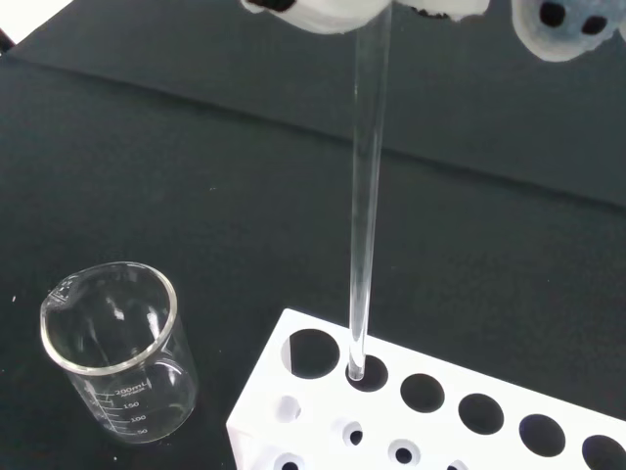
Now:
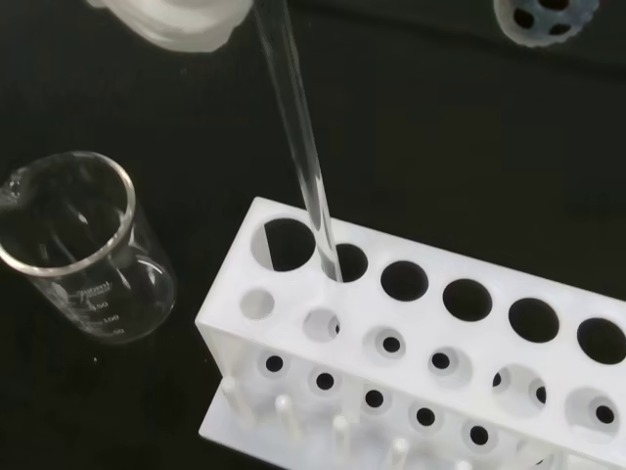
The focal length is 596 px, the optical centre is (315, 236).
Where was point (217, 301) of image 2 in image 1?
[246, 404]
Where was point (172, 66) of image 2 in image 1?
[203, 181]
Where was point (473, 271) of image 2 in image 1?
[487, 387]
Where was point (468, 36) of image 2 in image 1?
[471, 167]
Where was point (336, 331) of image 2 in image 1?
[356, 439]
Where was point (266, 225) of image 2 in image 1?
[293, 334]
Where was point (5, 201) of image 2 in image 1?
[54, 303]
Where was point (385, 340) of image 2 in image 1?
[398, 450]
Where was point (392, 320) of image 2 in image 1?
[410, 430]
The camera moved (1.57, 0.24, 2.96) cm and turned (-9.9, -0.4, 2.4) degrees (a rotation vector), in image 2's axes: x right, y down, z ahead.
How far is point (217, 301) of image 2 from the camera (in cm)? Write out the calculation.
In image 1: (246, 404)
Lens distortion: small
With the camera's turn undone = (246, 404) rotated by (9.9, 0.4, -2.4) degrees = (257, 299)
Disparity in x = 257 − 217 = 40 px
Pixels from centre = 257 − 315 = -58 px
Depth = (focal length × move right − pixels from centre × move ahead) / disparity = (596 × 1.57 − (-58) × 2.96) / 40 = (935.72 − (-171.68)) / 40 = 1107.4 / 40 = 27.7 cm
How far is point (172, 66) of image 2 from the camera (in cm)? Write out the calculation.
In image 1: (203, 181)
Lens distortion: small
With the camera's turn undone = (203, 181) rotated by (9.9, 0.4, -2.4) degrees = (199, 79)
Disparity in x = 199 − 172 = 27 px
Pixels from centre = 199 − 315 = -116 px
Depth = (focal length × move right − pixels from centre × move ahead) / disparity = (596 × 1.57 − (-116) × 2.96) / 27 = (935.72 − (-343.36)) / 27 = 1279.08 / 27 = 47.4 cm
